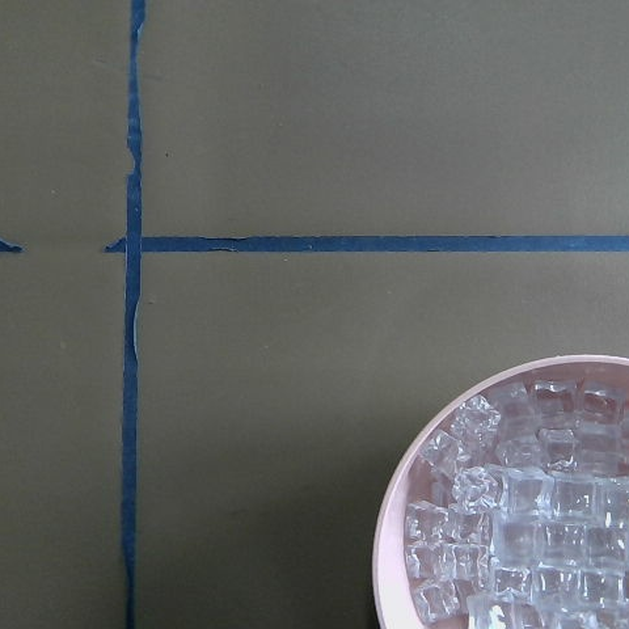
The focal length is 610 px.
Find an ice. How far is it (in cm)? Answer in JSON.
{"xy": [434, 596], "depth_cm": 32.9}
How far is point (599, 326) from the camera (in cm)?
37.8
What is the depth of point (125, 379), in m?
0.391
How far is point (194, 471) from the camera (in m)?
0.389
